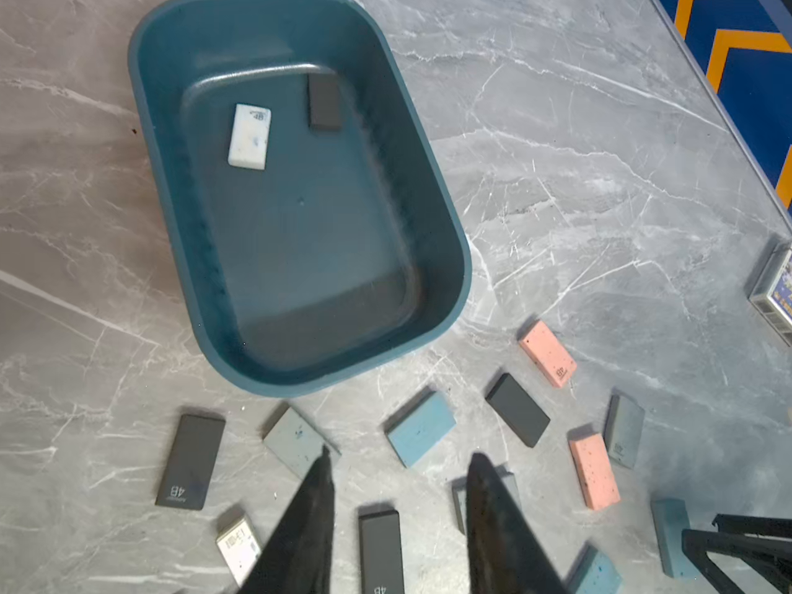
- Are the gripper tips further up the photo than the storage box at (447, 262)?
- No.
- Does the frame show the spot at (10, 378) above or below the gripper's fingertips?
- Above.
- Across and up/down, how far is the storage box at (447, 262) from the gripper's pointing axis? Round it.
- 3 cm to the right, 5 cm down.
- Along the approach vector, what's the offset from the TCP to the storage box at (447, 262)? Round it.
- 18 cm.
